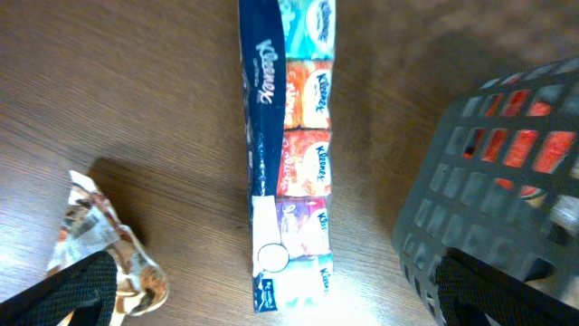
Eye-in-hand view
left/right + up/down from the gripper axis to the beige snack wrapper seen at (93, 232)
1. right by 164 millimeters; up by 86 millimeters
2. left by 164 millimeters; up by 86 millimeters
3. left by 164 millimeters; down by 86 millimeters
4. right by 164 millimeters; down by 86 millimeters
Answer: 3. left by 164 millimeters; down by 86 millimeters
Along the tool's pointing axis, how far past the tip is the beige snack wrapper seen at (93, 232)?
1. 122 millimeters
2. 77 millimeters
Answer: 1. 122 millimeters
